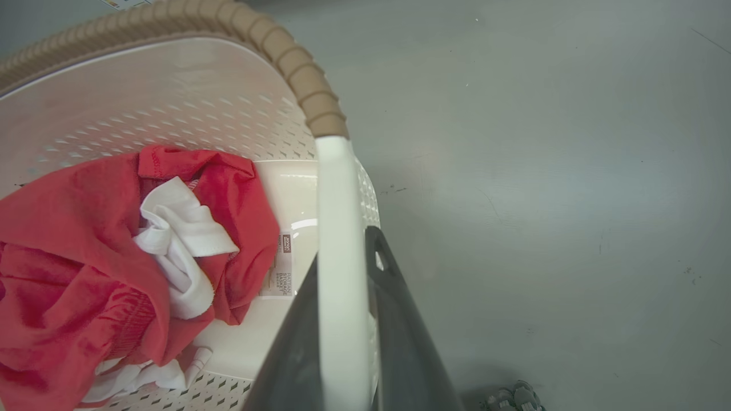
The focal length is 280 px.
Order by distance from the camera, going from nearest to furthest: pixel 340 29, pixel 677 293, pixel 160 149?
1. pixel 160 149
2. pixel 677 293
3. pixel 340 29

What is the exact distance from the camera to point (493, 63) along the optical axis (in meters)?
0.33

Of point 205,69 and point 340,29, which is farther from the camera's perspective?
point 340,29

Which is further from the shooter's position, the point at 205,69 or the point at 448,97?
the point at 448,97

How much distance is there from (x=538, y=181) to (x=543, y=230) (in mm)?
57

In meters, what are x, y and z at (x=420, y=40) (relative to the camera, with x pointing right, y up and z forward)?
(0.070, 0.237, 0.353)

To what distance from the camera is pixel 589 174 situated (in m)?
0.31

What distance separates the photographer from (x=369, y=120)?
1.240 ft

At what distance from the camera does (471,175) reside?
1.112ft

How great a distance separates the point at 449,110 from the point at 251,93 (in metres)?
0.26

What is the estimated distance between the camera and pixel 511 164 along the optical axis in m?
0.33

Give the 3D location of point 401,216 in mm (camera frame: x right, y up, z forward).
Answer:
(45, 15, 351)

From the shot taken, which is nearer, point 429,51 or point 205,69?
point 205,69

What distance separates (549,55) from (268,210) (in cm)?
36.3

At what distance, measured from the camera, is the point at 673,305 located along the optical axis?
290 mm

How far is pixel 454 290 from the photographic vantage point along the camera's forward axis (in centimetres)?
34.0

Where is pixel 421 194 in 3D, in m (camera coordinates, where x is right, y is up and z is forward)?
(0.070, 0.041, 0.349)

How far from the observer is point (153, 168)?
8.03 inches

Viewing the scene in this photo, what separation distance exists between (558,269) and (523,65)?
24.0 cm

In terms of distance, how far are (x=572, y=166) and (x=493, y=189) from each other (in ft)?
0.30

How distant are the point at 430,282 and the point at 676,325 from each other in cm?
26.9

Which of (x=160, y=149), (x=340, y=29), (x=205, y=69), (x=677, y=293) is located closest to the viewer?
(x=205, y=69)

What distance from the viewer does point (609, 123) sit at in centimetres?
31.2
